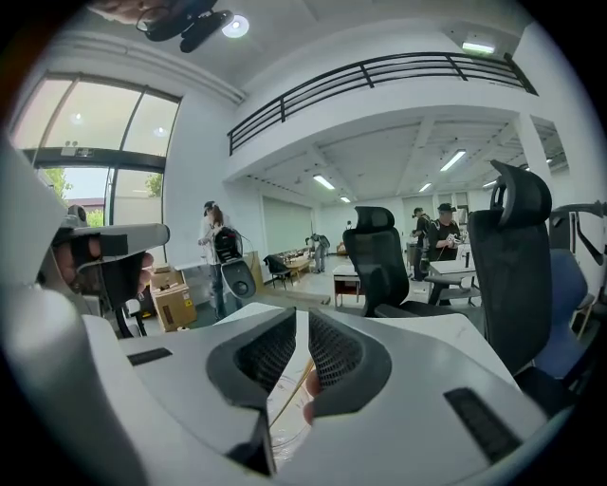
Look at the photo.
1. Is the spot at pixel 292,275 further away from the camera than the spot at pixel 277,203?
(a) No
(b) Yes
a
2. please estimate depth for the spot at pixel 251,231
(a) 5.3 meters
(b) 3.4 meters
b
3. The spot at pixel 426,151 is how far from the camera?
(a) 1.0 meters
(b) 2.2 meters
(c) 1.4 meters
b
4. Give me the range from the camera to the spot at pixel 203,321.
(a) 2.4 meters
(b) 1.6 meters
b
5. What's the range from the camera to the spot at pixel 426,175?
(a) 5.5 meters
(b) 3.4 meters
b
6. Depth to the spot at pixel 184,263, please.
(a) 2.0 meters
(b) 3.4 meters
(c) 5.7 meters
a
